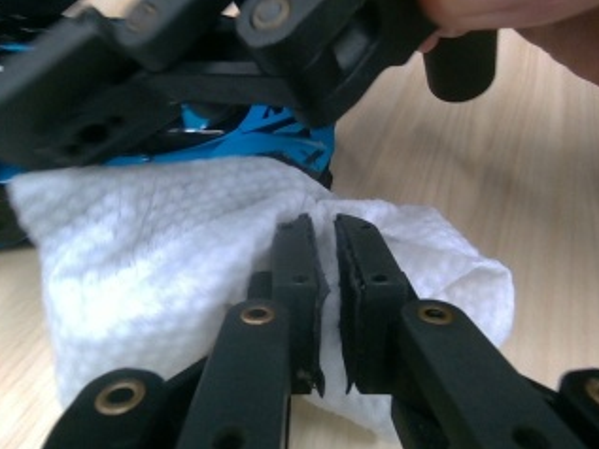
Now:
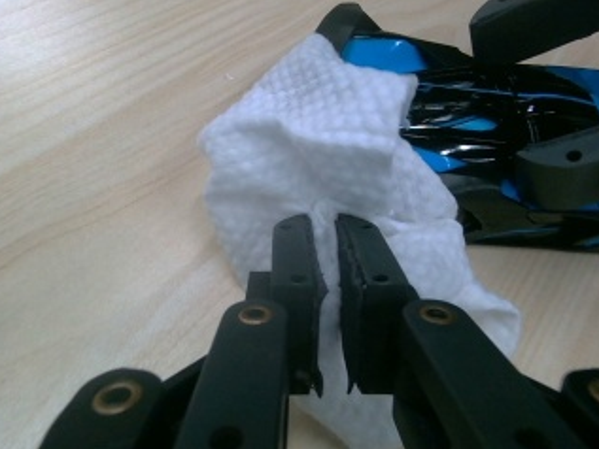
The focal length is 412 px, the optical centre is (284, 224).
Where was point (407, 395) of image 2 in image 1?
on the gripper
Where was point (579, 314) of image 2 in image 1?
hidden
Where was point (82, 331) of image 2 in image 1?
out of view
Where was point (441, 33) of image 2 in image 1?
out of view
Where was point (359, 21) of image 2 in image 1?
out of view
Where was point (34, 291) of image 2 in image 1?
out of view
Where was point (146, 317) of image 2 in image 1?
out of view
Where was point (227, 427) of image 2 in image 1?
on the gripper
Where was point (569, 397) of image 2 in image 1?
on the gripper
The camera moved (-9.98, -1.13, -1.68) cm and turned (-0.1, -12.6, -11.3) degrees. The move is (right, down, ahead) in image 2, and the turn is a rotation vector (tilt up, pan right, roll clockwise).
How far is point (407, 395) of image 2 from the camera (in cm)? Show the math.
In image 1: it moves with the camera, so can't triangulate
Depth by eye ≈ 6.1 cm
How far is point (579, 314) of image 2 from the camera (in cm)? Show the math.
In image 1: hidden, so can't triangulate
Depth by eye ≈ 12.7 cm
